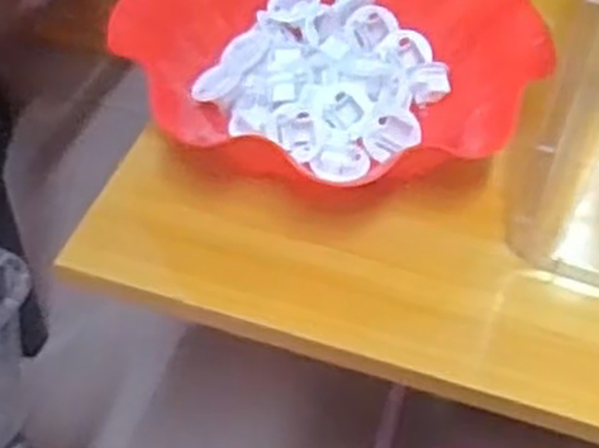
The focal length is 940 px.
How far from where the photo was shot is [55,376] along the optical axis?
1072mm

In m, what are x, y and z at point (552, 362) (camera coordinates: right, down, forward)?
(0.126, 0.069, 0.461)

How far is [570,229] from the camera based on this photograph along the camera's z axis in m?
0.503

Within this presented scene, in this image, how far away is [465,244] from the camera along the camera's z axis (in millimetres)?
499

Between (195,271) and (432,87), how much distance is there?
0.178 m

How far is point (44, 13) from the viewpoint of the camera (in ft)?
3.551

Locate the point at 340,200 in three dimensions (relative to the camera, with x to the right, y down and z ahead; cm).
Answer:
(2.2, -1.3, 51.1)

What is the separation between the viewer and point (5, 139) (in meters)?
1.241

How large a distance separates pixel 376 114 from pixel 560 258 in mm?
132

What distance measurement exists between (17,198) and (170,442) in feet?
1.455

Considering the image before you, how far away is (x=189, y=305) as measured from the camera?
1.530ft

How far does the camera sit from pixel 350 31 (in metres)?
0.583

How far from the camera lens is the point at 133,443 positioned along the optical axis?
3.231 ft

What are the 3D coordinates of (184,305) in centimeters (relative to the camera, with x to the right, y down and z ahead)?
(-5.6, 4.0, 46.6)

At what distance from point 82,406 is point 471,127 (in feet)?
2.144

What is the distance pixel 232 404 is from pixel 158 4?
620mm

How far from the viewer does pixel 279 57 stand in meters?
0.552

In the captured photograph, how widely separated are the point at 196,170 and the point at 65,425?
584 millimetres
